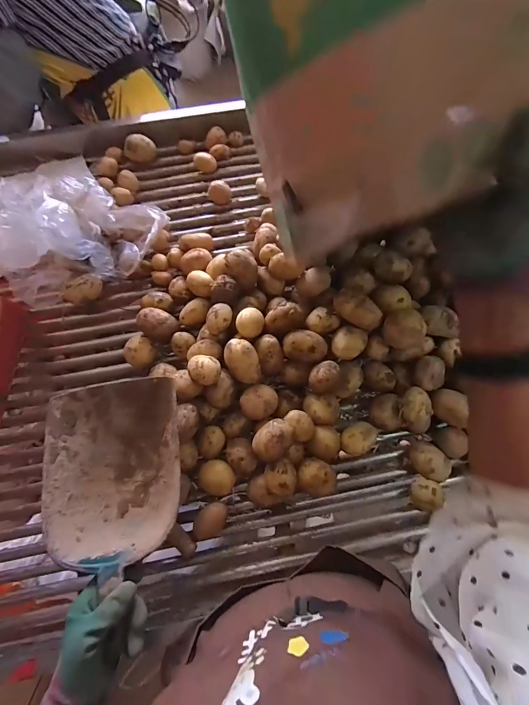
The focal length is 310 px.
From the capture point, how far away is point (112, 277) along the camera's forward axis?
0.64 metres

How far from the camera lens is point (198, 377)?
1.586ft

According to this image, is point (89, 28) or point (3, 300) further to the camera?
point (89, 28)

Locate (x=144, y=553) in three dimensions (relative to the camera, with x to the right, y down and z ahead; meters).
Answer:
(-0.147, 0.248, 0.386)

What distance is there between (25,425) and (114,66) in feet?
2.74

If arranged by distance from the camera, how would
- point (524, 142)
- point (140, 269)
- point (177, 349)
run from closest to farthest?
point (524, 142), point (177, 349), point (140, 269)

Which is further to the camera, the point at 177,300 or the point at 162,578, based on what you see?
the point at 177,300

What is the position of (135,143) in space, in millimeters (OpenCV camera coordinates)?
(-291, -470, 706)

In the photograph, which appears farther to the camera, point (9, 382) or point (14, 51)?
point (14, 51)

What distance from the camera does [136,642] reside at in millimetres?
351

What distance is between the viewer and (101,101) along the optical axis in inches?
30.98

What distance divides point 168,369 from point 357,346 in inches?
12.98

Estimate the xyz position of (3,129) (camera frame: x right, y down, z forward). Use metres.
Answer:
(-0.620, -0.530, 0.746)

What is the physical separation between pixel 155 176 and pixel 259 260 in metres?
0.37

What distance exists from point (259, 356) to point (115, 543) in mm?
337

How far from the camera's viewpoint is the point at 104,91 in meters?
0.77

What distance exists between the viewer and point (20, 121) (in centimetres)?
75.8

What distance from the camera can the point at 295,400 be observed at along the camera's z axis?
54.3cm

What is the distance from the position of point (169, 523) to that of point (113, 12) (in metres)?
1.06

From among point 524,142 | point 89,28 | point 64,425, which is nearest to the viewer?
point 524,142

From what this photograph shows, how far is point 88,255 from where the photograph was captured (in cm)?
59.2

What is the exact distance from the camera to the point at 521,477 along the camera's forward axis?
25.6cm

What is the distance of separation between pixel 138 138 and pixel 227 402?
0.63 meters
